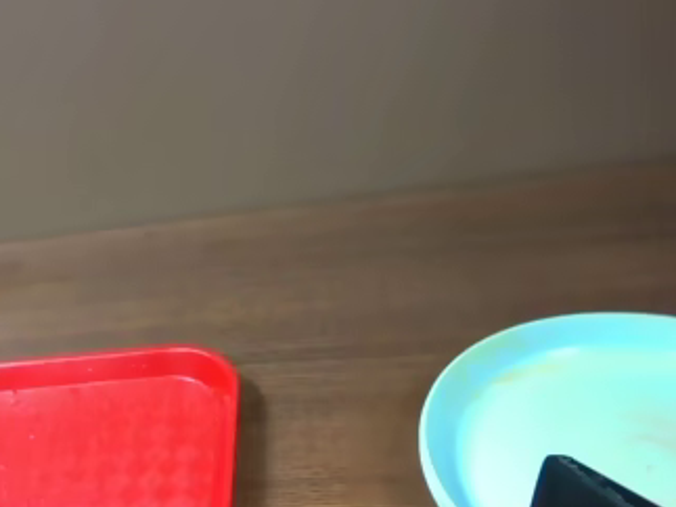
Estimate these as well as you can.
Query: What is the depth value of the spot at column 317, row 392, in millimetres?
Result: The spot at column 317, row 392 appears at a camera distance of 396mm.
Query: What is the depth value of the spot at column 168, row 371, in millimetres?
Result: The spot at column 168, row 371 appears at a camera distance of 410mm.
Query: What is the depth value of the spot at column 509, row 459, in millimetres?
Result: The spot at column 509, row 459 appears at a camera distance of 335mm.
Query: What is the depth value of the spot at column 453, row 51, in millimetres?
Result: The spot at column 453, row 51 appears at a camera distance of 574mm.
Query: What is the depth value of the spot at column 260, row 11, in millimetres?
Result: The spot at column 260, row 11 appears at a camera distance of 542mm.
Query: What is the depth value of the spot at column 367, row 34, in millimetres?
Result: The spot at column 367, row 34 appears at a camera distance of 560mm.
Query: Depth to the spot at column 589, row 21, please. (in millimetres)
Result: The distance between the lens and the spot at column 589, row 21 is 574mm.
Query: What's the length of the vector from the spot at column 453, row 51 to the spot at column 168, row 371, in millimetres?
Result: The distance from the spot at column 453, row 51 to the spot at column 168, row 371 is 348mm.
